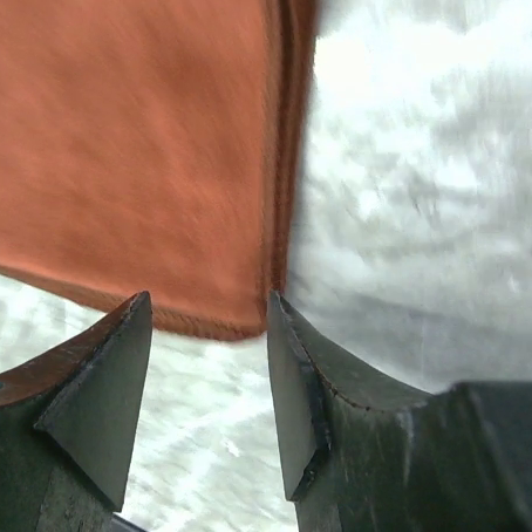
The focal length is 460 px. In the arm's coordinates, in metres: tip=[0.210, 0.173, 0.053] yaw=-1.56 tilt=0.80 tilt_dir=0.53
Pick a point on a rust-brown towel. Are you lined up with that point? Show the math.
Rust-brown towel: pixel (82, 133)
Where the gripper would land if lowered vertically: (256, 277)
Error right in the picture ≈ -0.080 m
Error up in the picture ≈ 0.057 m
Picture right, in the arm's axes = (cos(yaw), sin(yaw)) = (cos(-1.56), sin(-1.56)) = (0.011, -1.000)
Picture up, in the arm's axes = (-sin(yaw), cos(yaw)) = (1.000, 0.011)
Move = error right × picture right + error up × picture up = -0.080 × (0.011, -1.000) + 0.057 × (1.000, 0.011) = (0.056, 0.081) m
Target = tip + move = (0.210, 0.173) + (0.056, 0.081) = (0.266, 0.254) m
Length of the move = √(0.056² + 0.081²) = 0.098 m
Lined up (within 0.02 m)? 0.098 ≥ 0.02, so no
